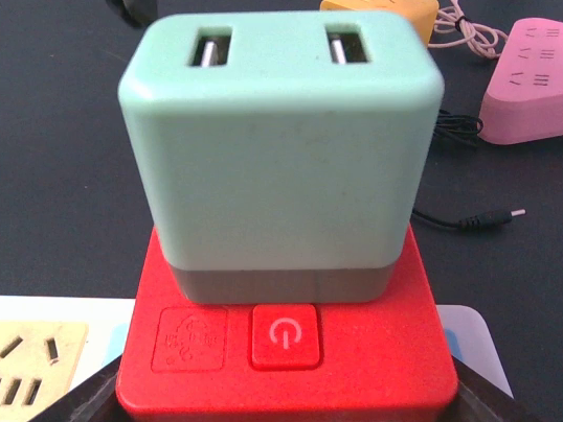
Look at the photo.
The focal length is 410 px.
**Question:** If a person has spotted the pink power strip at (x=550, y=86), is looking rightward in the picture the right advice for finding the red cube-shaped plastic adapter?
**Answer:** No.

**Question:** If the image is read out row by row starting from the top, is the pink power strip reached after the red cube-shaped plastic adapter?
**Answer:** No.

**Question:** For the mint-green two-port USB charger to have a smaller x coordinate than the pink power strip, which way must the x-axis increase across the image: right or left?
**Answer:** Right.

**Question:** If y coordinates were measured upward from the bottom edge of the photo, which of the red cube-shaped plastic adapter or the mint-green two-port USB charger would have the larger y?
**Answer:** The mint-green two-port USB charger.

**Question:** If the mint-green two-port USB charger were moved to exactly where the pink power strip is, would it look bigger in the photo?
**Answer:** No.

